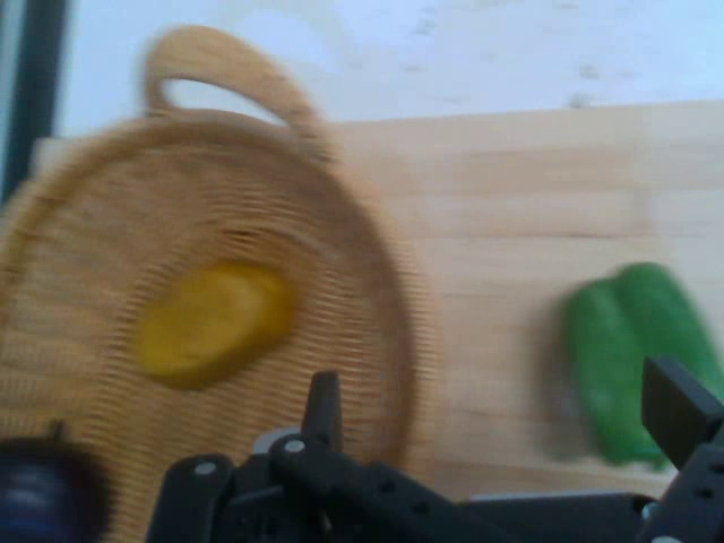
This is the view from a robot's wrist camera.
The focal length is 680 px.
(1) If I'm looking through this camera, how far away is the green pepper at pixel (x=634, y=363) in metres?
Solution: 0.286 m
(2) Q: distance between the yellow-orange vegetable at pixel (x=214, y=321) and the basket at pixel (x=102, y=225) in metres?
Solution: 0.111 m
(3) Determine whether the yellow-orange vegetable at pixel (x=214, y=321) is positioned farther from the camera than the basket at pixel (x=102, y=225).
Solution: no
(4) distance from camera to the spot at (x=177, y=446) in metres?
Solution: 0.402 m
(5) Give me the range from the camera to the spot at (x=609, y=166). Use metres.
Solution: 0.358 m
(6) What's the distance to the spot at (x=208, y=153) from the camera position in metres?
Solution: 0.379 m
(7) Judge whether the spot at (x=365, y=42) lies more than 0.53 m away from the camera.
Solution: no
